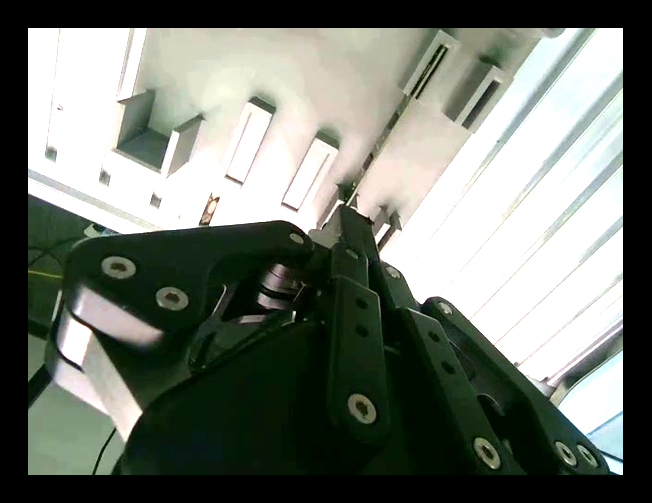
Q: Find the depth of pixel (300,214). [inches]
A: Roughly 10.8 in.
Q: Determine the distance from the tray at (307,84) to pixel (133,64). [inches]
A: Roughly 4.5 in.
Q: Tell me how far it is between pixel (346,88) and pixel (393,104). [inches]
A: Roughly 1.2 in.
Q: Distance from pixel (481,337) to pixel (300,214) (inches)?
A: Roughly 7.0 in.
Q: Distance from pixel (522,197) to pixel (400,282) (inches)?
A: Roughly 7.6 in.
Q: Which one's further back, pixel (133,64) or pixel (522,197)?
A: Pixel (522,197).
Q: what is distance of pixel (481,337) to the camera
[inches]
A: Roughly 4.6 in.
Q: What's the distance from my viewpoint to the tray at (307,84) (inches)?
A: Roughly 9.0 in.
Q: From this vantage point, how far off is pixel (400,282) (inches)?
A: Roughly 5.0 in.
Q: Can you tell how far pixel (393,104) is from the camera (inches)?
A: Roughly 9.2 in.
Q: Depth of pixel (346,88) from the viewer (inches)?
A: Roughly 9.0 in.
